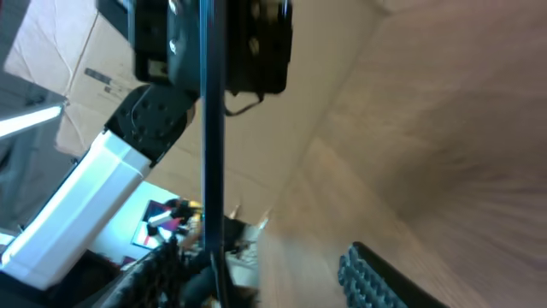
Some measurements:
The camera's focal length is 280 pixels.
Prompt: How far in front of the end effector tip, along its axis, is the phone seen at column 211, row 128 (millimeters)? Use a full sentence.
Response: In the gripper's forward direction, the gap from the tips to the phone seen at column 211, row 128 measures 18 mm.

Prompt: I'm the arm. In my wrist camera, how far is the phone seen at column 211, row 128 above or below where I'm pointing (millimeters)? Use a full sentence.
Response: In the wrist camera image, the vertical offset of the phone seen at column 211, row 128 from the gripper's pointing line is 39 mm up.

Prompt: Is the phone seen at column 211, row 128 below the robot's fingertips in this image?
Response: No.

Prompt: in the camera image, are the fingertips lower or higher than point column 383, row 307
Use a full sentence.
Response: In the camera image, the fingertips appear higher than point column 383, row 307.

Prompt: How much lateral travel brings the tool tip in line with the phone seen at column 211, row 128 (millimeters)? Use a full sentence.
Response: Lining my fingers up with the phone seen at column 211, row 128 takes a sideways move of 20 mm to the left.

